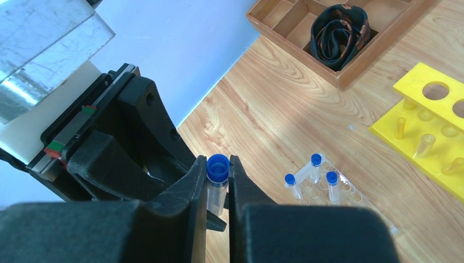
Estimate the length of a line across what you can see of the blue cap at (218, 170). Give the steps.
Physical span ≈ 1.5 cm
Opposite edges: (218, 154), (218, 182)
Span in pixels = 182 - 154 = 28 px
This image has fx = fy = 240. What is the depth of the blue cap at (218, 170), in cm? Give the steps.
Distance = focal length * physical span / span in pixels = 240 * 1.5 / 28 = 12.9 cm
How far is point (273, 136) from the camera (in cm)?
43.7
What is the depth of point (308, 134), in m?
0.403
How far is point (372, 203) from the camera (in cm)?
32.6
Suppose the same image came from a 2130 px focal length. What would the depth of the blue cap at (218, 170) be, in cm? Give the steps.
Distance = focal length * physical span / span in pixels = 2130 * 1.5 / 28 = 114.1 cm
